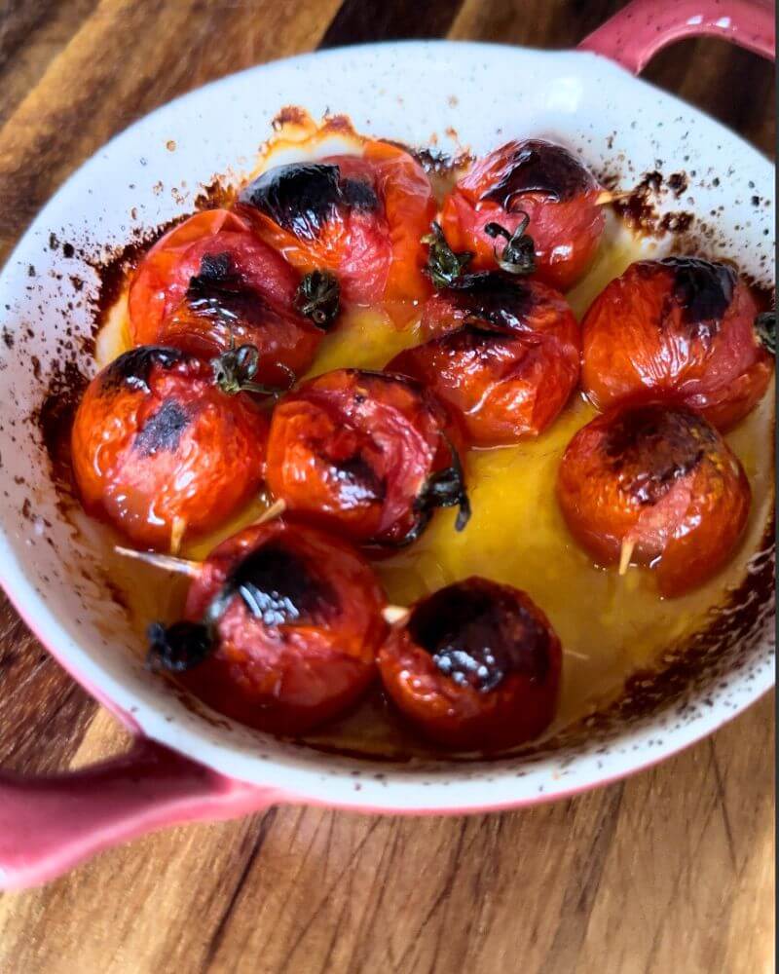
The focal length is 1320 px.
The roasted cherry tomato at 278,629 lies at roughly 21.1 cm from the camera.
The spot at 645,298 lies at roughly 24.3 cm from the camera.
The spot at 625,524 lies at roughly 22.9 cm from the camera.
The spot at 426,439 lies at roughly 23.2 cm from the camera.
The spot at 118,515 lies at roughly 23.8 cm from the camera.
